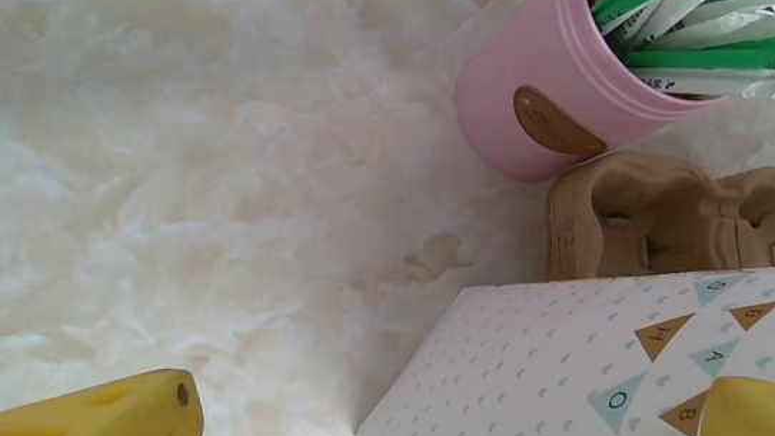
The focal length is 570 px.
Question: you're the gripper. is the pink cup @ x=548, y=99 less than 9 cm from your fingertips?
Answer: nope

